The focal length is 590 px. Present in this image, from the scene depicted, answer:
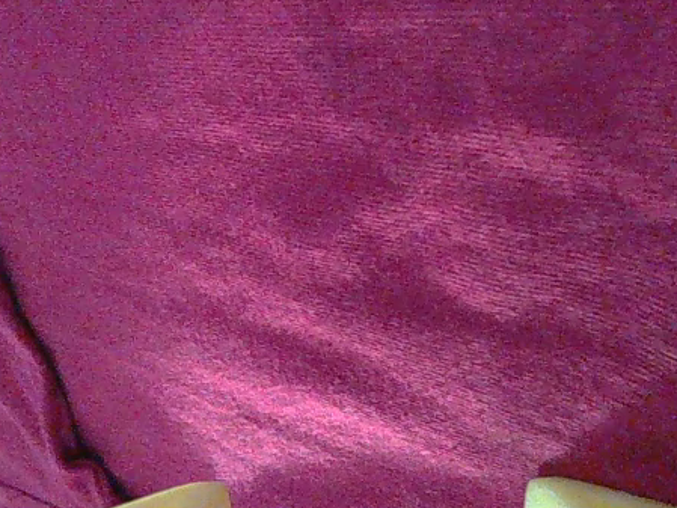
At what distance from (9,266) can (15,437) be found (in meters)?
0.08

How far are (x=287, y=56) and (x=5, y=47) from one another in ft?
0.27

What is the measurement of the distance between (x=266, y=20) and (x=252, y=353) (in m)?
0.06

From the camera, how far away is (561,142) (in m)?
0.07

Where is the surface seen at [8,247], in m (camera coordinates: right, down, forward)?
(-0.094, -0.002, 0.172)

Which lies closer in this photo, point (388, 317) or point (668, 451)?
point (668, 451)

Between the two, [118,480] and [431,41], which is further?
[118,480]

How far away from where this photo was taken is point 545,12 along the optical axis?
62mm

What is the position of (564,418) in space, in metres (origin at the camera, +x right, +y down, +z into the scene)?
(0.031, 0.023, 0.079)

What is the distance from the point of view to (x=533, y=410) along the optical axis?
0.267 feet

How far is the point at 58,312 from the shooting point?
0.551ft

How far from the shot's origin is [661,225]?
0.06 meters

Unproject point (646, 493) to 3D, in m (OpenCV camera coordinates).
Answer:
(0.042, 0.033, 0.076)

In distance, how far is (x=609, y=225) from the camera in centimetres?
6.6

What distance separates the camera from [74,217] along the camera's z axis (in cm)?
14.2

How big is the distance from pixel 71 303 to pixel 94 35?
0.08 meters

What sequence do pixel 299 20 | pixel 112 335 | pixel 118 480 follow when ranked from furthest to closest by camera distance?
pixel 118 480 > pixel 112 335 > pixel 299 20

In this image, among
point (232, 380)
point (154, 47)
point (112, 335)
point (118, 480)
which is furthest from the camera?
point (118, 480)

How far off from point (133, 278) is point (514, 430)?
0.09 metres

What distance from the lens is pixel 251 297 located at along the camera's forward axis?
4.39 inches

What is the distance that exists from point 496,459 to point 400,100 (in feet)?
0.18

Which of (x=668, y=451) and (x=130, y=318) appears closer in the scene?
(x=668, y=451)

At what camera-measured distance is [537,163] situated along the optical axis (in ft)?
0.23
